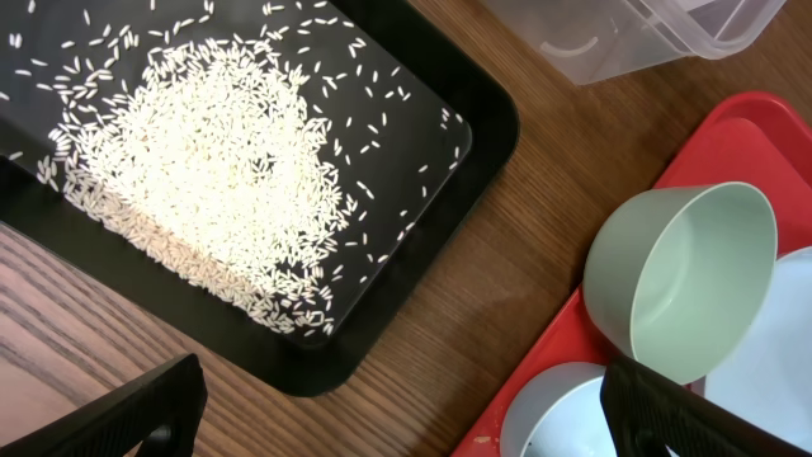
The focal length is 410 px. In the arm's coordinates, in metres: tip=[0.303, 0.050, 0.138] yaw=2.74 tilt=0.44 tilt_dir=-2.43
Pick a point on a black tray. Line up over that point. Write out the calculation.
Black tray: at (302, 370)
Going straight down, the gripper lands at: (353, 271)
Offset right in the image ≈ -0.028 m
Offset up in the image ≈ -0.050 m
Image right, in the arm's axes = (cos(yaw), sin(yaw)) = (cos(2.74), sin(2.74)) = (-0.920, 0.391)
Image up, in the arm's axes = (-sin(yaw), cos(yaw)) = (-0.391, -0.920)
Move = offset right × image right + offset up × image up = -0.028 × (-0.920, 0.391) + (-0.050) × (-0.391, -0.920) = (0.045, 0.035) m
Target = tip + move = (0.303, 0.050) + (0.045, 0.035) = (0.348, 0.085) m
Length of the move = √(0.045² + 0.035²) = 0.057 m
Lined up before the move (within 0.02 m)? 0.057 ≥ 0.02, so no
